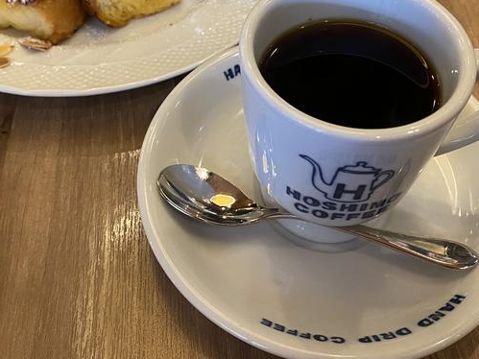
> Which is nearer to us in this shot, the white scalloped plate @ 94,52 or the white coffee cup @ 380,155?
The white coffee cup
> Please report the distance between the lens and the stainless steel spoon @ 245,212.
12.1 in
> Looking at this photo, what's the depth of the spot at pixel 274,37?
11.8 in
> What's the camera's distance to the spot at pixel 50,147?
13.9 in
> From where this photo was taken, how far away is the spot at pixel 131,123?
14.3 in
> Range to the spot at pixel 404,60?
11.9 in
